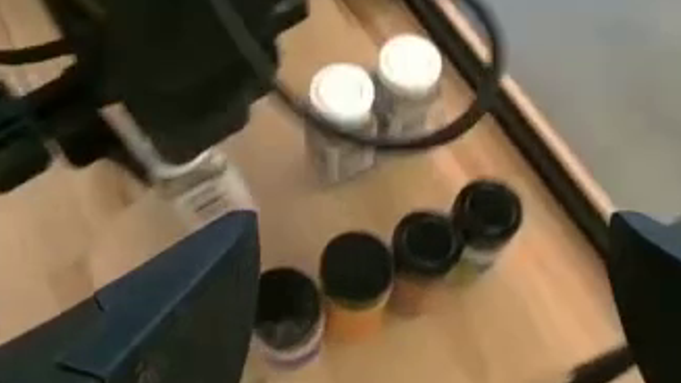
* **tool tip to the white-lidded jar at [409, 71]:** 36.9 cm
